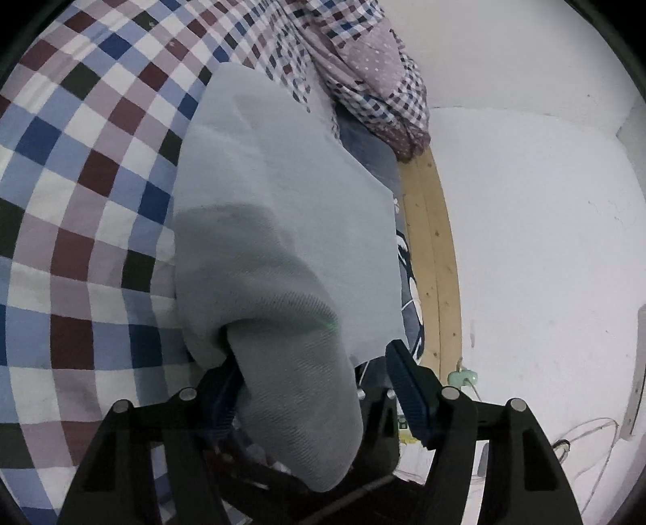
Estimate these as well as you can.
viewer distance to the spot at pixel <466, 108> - 38.9 inches
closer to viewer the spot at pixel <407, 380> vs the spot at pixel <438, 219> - The spot at pixel <407, 380>
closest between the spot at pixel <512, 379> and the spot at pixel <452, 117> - The spot at pixel <512, 379>
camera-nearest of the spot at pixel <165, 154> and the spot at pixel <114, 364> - The spot at pixel <114, 364>
